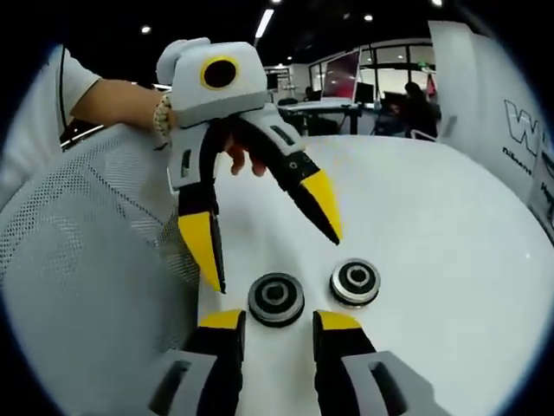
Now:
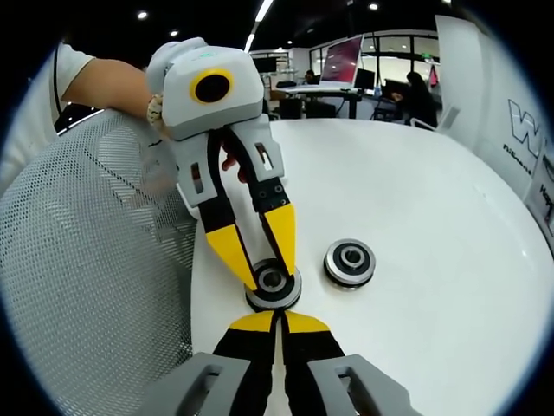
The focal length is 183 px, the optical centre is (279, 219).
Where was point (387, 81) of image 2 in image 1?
[386, 93]
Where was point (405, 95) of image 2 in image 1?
[404, 107]
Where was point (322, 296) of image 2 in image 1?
hidden
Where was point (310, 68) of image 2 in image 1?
[310, 84]
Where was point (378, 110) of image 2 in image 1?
[379, 124]
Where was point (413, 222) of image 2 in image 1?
[417, 236]
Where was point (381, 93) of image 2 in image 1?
[380, 106]
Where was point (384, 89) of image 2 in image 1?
[384, 102]
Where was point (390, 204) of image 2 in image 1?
[394, 220]
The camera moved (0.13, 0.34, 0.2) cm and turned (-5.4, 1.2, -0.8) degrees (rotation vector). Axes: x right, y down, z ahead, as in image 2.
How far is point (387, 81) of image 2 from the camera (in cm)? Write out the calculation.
Same point in image 1: (386, 93)
Lens distortion: too large to triangulate
Depth: about 209.6 cm
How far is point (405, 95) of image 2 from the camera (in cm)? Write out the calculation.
Same point in image 1: (404, 107)
Lens distortion: too large to triangulate
Depth: about 131.7 cm
